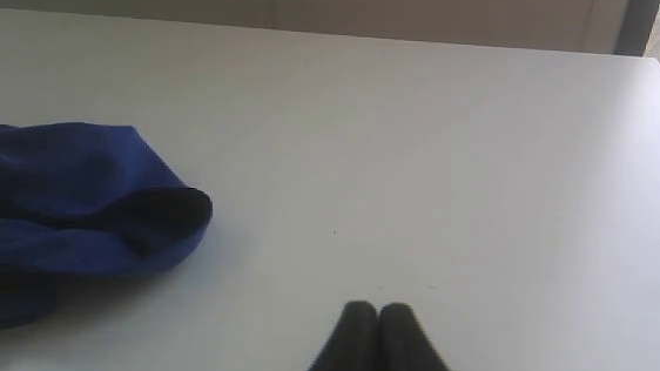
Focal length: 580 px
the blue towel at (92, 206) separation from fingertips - 323 mm
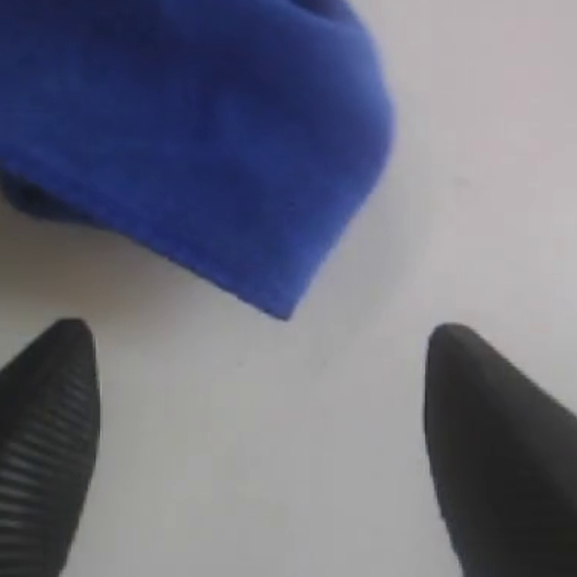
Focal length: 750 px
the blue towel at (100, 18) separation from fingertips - 106 mm
